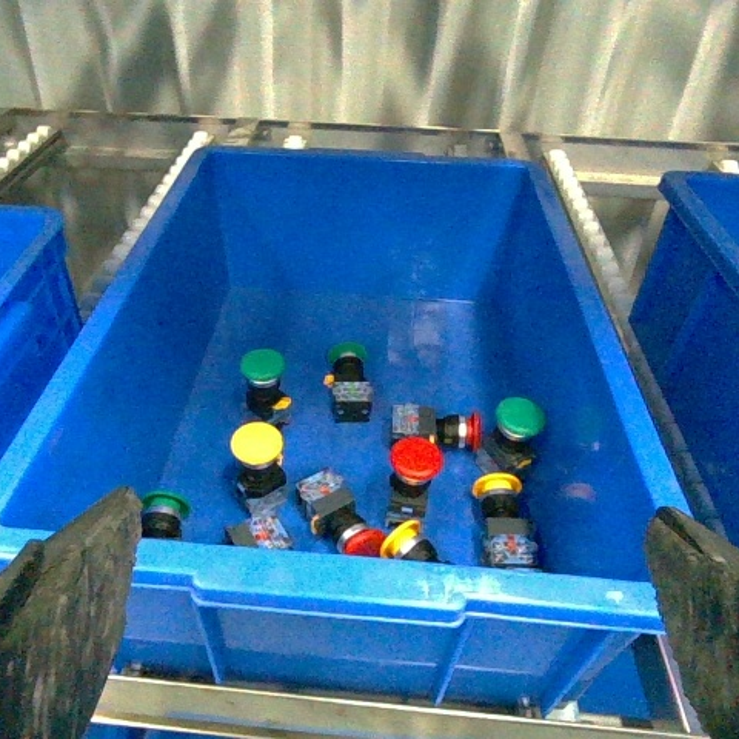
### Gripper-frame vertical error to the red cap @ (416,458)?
down 8.4 in

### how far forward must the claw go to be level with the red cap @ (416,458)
11.6 in

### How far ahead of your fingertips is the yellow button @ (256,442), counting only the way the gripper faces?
11.9 in

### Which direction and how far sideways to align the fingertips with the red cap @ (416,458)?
right 2.2 in

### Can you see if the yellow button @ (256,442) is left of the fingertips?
yes

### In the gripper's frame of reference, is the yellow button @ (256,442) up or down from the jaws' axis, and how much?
down 8.1 in

